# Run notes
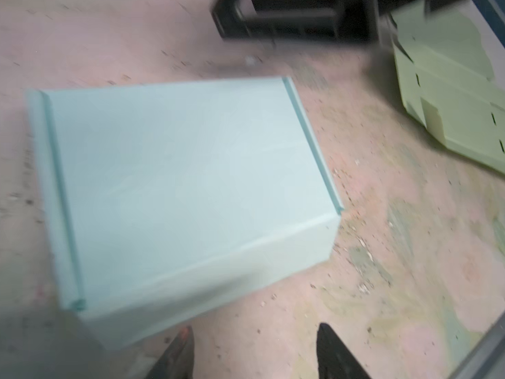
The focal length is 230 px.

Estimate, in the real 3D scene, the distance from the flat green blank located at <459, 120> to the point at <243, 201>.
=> 34.5 cm
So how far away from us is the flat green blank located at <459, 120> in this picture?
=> 30.9 cm
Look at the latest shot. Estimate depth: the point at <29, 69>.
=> 16.1 cm
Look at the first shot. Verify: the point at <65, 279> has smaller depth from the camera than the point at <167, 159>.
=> Yep
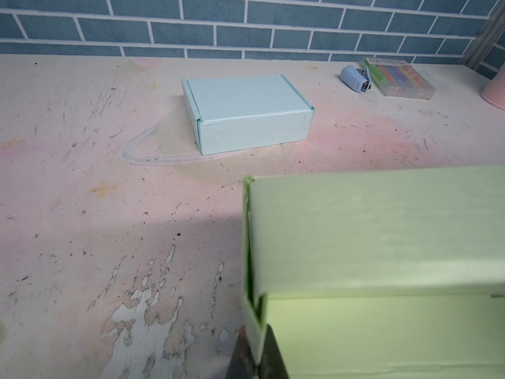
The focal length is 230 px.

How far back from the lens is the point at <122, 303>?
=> 17.0 cm
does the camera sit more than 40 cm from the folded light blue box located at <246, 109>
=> Nope
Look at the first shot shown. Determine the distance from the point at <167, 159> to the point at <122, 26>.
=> 14.3 cm
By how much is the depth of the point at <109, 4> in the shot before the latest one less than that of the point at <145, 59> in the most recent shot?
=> 26.0 cm
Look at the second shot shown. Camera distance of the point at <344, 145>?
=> 33.5 cm
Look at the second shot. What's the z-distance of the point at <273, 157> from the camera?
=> 30.0 cm
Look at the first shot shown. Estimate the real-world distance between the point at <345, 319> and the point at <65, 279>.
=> 17.7 cm
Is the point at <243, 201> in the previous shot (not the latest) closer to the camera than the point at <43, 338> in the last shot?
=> Yep
